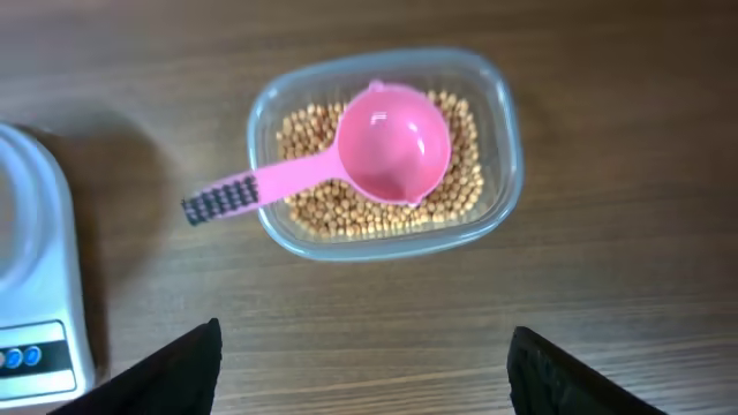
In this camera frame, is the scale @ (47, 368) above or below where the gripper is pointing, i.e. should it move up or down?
down

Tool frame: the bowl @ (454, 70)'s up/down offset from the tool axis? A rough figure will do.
5 cm up

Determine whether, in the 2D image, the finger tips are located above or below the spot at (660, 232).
below

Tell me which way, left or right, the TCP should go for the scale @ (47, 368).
left

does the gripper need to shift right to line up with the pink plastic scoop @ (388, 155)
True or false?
true

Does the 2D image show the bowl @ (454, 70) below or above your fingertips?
above

